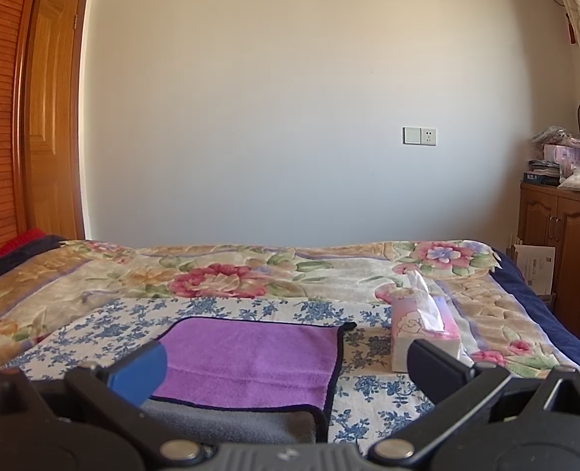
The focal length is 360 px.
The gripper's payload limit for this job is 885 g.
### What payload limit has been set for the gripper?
The gripper's payload limit is 885 g.

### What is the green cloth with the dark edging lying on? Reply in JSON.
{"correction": "The cloth with the dark edging is purple, not green", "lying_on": "floral-patterned fabric"}

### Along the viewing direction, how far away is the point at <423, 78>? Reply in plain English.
The depth is 161 centimeters.

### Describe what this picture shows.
Gripper fingers reach in from the bottom of the view toward a surface covered in floral fabric, with a dark-edged purple cloth and a box of tissues on it, in front of a plain pale wall with wooden doors and furniture at the sides.

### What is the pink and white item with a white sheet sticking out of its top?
A tissue box

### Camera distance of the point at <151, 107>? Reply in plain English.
About 181 centimeters from the camera.

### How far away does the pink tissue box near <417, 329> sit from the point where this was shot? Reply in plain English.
Around 43 centimeters.

